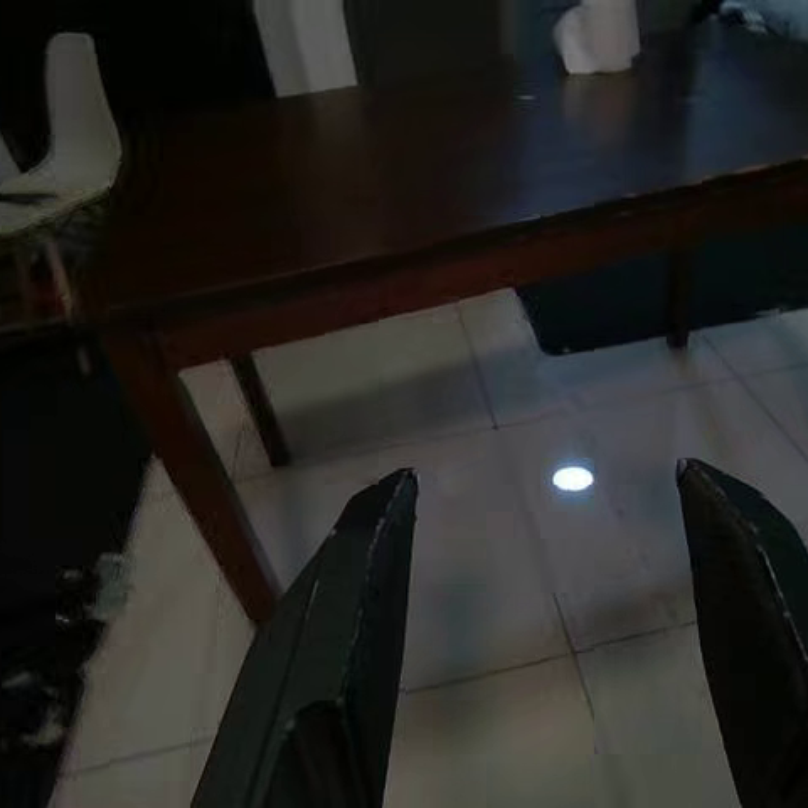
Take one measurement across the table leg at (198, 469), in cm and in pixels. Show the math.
Actual size ≈ 4.2 cm
Edges: (174, 482), (219, 459)
Size in the image = √((219 - 174)² + (482 - 459)²) = 51 px
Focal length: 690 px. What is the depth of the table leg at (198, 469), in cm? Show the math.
Depth = focal length · actual size / size in the image = 690 · 4.2 / 51 = 56.8 cm
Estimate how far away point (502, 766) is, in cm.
78.9
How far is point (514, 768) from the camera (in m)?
0.786
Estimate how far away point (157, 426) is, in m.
0.554
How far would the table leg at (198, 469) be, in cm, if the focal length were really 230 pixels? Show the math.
Depth = focal length · actual size / size in the image = 230 · 4.2 / 51 = 18.9 cm
